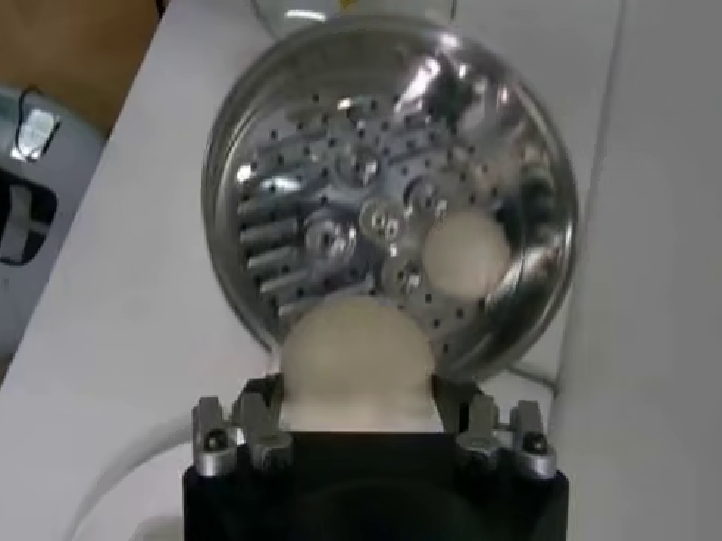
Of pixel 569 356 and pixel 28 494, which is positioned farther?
pixel 569 356

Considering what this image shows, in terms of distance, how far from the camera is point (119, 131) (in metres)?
0.536

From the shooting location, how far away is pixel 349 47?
0.410 metres

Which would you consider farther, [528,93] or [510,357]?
[528,93]

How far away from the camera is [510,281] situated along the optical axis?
0.428m

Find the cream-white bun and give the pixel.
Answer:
[353, 357]

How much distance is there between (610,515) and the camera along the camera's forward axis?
47.1cm

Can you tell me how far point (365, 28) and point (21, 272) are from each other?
2.866 ft

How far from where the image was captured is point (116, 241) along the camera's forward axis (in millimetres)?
513

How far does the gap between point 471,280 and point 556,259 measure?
70 millimetres

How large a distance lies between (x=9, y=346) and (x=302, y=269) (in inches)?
32.23

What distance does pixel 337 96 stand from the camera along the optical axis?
44.0 cm

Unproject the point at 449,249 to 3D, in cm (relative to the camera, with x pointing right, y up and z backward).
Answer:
(7.4, 1.8, -40.9)

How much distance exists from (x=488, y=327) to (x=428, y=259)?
8.1cm

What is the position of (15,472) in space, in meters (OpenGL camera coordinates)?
(-0.338, -0.198, -0.450)

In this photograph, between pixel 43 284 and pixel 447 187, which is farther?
pixel 43 284

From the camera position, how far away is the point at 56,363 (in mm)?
476

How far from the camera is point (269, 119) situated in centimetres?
41.5
